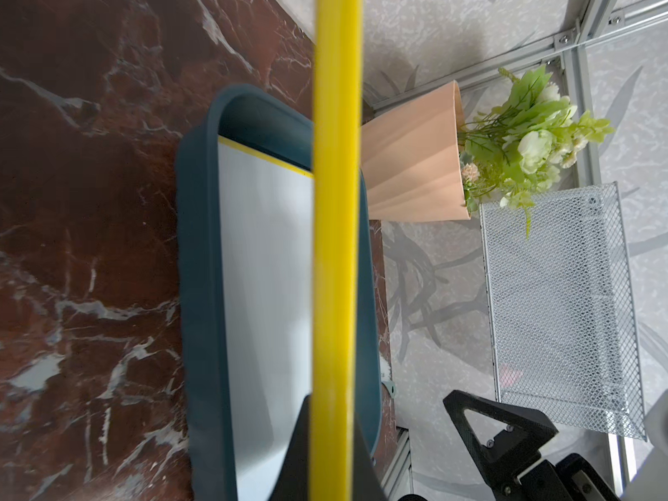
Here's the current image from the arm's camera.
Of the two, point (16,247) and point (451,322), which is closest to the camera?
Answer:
Point (16,247)
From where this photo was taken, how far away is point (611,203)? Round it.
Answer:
Approx. 0.43 m
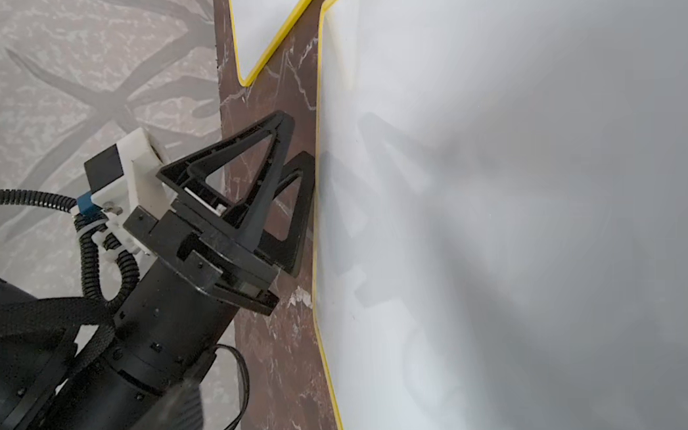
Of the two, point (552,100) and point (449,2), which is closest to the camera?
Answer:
Point (552,100)
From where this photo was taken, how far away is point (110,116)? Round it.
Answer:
Approx. 0.56 m
